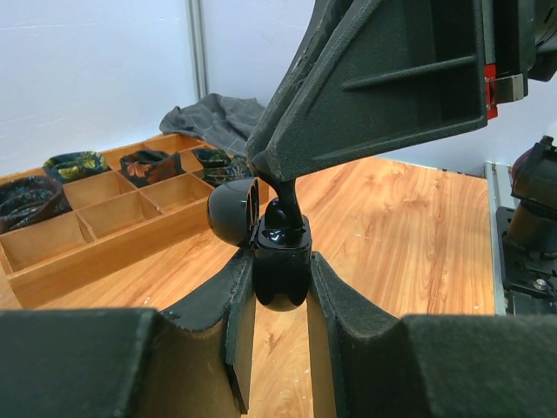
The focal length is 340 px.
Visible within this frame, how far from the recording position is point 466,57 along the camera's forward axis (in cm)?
11.4

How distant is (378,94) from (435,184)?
577 millimetres

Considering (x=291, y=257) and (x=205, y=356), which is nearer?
(x=205, y=356)

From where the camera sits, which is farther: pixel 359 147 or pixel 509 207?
pixel 509 207

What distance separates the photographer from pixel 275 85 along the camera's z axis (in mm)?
844

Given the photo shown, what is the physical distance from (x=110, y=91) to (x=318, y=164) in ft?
2.390

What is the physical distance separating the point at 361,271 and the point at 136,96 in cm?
63.4

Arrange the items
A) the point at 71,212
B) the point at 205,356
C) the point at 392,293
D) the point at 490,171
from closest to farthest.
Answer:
the point at 205,356
the point at 392,293
the point at 71,212
the point at 490,171

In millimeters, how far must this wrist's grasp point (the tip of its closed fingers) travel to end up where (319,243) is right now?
326

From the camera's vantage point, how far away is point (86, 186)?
50.8 cm

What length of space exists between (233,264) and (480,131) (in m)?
0.749

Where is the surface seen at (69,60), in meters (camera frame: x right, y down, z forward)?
(-0.386, -0.272, 0.604)

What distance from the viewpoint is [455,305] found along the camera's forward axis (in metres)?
0.380

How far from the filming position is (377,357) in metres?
0.045

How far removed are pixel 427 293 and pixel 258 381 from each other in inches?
8.65

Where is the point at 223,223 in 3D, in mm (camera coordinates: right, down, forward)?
(-20, 4, 113)

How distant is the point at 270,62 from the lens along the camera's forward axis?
82.1 cm

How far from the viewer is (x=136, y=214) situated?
0.493m

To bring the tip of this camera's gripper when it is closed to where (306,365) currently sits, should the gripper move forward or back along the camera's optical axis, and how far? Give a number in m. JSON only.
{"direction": "forward", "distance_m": 0.165}

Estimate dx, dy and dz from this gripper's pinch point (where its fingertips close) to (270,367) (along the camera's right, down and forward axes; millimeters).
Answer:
(-12, 124, 162)

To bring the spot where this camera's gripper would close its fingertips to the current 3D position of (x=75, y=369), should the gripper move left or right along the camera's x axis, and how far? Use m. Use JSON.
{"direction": "left", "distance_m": 0.018}

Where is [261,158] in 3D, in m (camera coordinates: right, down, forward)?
(-0.007, -0.018, 0.113)

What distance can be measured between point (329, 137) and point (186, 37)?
0.883 m

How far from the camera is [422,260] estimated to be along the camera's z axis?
1.458 feet

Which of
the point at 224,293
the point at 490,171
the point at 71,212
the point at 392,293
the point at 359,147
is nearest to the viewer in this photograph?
the point at 224,293

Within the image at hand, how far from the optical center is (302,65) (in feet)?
0.402

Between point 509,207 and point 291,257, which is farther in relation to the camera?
point 509,207
